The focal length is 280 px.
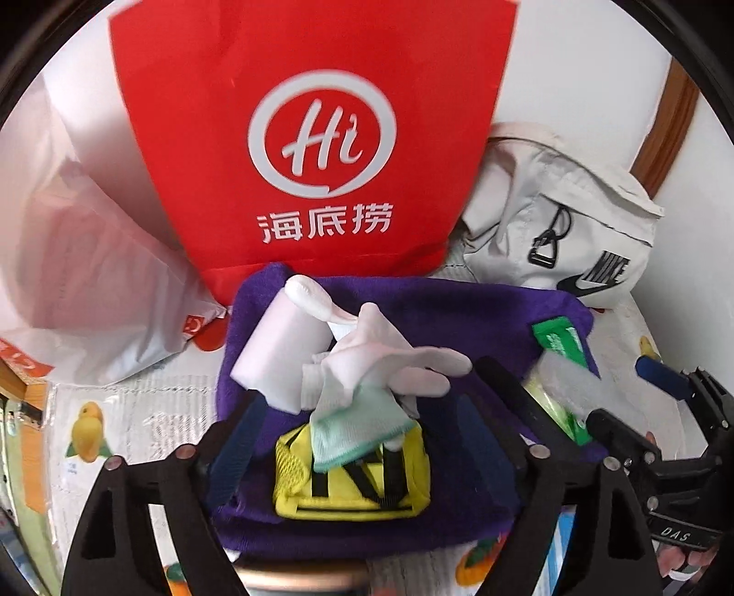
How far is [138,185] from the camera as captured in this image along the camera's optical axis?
0.178 metres

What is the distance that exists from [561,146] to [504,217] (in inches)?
3.57

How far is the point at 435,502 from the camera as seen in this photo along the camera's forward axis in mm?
174

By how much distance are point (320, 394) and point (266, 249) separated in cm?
11.5

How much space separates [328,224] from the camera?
0.639 ft

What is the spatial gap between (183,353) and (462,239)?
0.318 m

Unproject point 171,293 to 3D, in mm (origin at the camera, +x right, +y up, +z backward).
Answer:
(-165, 21, -203)

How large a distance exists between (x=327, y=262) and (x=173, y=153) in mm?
148

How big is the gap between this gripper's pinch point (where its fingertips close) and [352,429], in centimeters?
4.2

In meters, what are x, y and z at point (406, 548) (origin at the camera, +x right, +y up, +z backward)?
(0.028, -0.146, -0.133)

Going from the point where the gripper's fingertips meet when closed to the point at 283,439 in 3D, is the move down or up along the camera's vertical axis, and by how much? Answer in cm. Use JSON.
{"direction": "down", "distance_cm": 4.9}

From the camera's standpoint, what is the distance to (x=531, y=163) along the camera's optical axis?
0.179 meters

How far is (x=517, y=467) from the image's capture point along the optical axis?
0.203ft

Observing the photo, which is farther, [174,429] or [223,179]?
[174,429]

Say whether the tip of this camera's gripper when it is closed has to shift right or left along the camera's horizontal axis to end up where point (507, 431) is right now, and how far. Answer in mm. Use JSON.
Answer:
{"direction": "right", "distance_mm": 47}

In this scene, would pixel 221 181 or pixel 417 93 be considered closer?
pixel 417 93

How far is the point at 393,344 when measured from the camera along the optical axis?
0.591 feet

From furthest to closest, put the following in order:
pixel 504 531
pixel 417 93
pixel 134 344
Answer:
pixel 134 344
pixel 504 531
pixel 417 93

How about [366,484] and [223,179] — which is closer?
[223,179]

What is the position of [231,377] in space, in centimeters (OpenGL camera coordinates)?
(-9.3, -4.2, -18.3)

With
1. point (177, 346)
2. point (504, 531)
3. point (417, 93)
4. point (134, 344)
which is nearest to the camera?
point (417, 93)

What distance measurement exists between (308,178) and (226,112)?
6.8cm

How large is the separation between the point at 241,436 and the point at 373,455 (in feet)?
0.380

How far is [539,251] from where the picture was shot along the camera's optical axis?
22.4cm

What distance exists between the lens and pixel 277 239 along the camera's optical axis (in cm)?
19.6

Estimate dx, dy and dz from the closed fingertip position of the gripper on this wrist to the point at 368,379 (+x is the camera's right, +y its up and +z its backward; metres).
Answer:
(0.003, 0.000, -0.027)

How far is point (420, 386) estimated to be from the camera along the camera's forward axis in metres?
0.178
